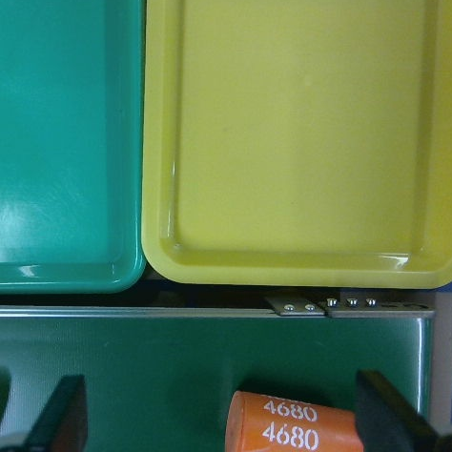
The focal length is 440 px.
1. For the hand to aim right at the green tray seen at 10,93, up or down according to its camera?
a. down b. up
b
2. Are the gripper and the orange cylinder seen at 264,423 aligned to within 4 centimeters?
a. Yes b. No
b
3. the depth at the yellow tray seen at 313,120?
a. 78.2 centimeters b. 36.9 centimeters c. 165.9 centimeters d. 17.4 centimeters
b
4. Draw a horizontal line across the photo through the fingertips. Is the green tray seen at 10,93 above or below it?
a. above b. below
a
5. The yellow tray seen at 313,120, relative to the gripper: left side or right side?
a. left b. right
b
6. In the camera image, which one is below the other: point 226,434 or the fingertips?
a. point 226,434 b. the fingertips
a
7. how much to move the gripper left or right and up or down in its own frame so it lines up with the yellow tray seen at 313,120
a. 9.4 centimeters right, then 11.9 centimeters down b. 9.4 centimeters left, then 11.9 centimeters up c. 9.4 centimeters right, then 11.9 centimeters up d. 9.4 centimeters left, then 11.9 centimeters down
c
